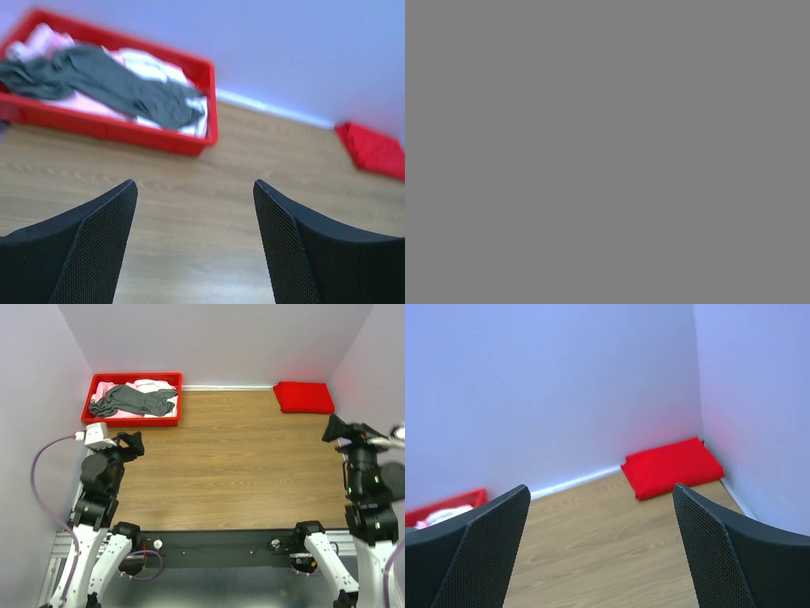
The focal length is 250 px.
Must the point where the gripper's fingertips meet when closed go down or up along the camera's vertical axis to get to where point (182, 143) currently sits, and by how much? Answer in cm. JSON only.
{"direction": "up", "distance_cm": 4.2}

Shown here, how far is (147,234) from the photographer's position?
0.428 m

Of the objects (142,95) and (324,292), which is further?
(142,95)

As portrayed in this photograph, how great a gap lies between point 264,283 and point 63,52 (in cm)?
60.0

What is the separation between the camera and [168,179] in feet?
1.654

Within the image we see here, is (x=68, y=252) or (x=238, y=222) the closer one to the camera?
(x=68, y=252)

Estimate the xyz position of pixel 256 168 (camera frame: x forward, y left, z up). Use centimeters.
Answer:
(60.6, -12.8, -3.4)

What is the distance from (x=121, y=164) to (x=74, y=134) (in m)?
0.112

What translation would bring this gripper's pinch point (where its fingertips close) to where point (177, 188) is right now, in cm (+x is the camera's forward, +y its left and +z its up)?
(35.1, 4.9, -4.8)

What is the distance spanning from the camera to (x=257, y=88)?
73.7 cm

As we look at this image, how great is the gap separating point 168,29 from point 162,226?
467mm

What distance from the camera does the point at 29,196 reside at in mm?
400

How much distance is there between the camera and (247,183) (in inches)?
22.42

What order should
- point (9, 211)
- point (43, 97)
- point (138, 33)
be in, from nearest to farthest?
point (9, 211) → point (43, 97) → point (138, 33)

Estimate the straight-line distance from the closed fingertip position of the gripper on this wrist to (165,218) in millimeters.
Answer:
328

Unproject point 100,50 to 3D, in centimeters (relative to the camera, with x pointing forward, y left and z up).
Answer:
(56.1, 23.6, 23.9)

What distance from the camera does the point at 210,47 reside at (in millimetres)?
642

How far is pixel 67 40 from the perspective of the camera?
0.555 m

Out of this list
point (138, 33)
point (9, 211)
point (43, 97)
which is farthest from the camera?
point (138, 33)

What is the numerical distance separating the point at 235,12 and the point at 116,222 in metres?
0.592

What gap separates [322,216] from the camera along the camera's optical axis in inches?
3.55

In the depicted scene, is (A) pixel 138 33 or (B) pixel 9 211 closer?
(B) pixel 9 211

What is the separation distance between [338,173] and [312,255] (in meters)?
0.723

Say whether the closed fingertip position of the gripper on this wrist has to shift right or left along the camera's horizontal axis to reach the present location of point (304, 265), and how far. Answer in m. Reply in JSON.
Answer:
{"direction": "right", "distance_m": 0.037}

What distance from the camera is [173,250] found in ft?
1.405

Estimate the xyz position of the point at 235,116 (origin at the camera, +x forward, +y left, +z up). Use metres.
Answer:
(0.692, -0.086, 0.106)

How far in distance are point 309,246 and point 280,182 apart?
0.557 m
